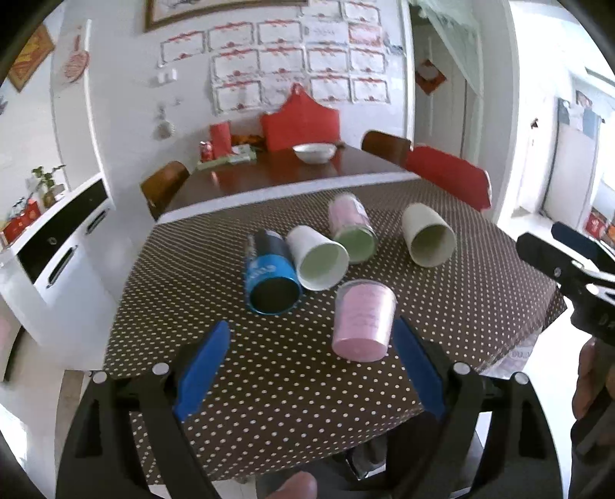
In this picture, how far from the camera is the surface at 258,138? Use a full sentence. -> Along the camera's viewing axis, the surface at 258,138 is 115.3 cm out.
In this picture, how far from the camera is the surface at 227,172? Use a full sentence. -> Along the camera's viewing axis, the surface at 227,172 is 87.2 cm out.
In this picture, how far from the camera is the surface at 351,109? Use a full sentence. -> Along the camera's viewing axis, the surface at 351,109 is 129.5 cm out.
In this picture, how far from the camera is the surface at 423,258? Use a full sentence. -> Along the camera's viewing axis, the surface at 423,258 is 35.9 cm out.
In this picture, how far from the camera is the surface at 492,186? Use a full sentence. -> Along the camera's viewing axis, the surface at 492,186 is 169.4 cm out.
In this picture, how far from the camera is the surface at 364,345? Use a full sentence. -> Along the camera's viewing axis, the surface at 364,345 is 20.9 cm out.
